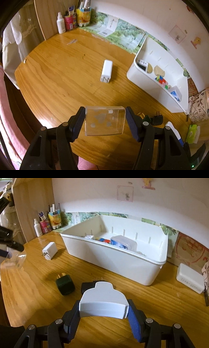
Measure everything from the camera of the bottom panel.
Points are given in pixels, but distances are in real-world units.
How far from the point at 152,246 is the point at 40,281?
0.426m

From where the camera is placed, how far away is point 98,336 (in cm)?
14.4

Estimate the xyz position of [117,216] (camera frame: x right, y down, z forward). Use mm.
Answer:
(54, -205, 402)

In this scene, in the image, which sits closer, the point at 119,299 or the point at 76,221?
the point at 119,299

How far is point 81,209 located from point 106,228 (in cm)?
20.4

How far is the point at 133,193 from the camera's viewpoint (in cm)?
31.0

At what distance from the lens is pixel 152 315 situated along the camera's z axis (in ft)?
0.552

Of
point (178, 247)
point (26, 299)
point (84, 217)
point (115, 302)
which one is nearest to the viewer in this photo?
point (115, 302)

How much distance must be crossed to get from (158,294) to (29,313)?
327mm

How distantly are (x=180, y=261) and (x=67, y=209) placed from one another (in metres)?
0.684

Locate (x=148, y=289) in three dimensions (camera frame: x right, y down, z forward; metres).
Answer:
(0.108, 0.062, 0.220)

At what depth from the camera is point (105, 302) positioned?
0.094 m

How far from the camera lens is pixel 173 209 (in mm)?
255

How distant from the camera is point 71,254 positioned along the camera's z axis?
0.330m

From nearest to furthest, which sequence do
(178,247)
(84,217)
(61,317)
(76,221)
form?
(61,317)
(178,247)
(84,217)
(76,221)

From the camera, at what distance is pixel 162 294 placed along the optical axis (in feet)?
0.674

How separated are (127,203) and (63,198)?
43.8 cm

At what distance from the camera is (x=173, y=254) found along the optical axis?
32.7 cm

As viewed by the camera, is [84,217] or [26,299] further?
[84,217]

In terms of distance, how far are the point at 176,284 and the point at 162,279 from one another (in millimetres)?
50

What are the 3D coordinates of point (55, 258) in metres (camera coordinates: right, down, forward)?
(-0.179, -0.019, 0.334)

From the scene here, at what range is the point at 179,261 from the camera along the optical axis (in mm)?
297

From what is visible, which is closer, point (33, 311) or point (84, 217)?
point (33, 311)
